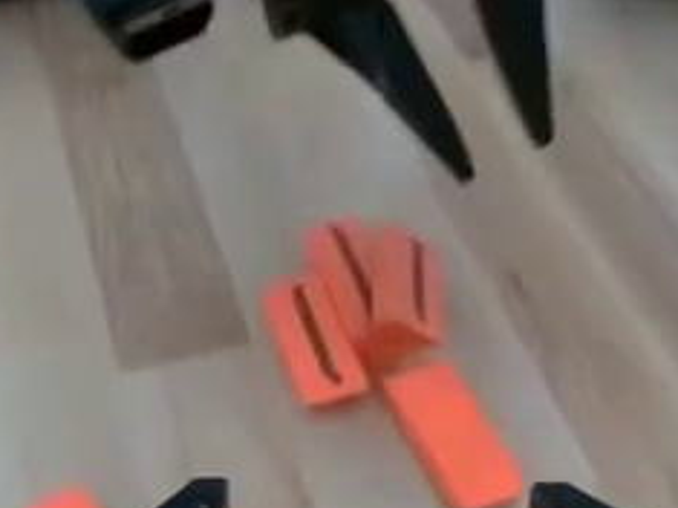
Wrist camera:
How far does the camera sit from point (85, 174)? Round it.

0.37 metres.

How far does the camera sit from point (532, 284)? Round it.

0.34 metres.

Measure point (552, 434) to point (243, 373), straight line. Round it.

0.10 metres.

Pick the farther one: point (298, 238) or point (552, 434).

Point (298, 238).

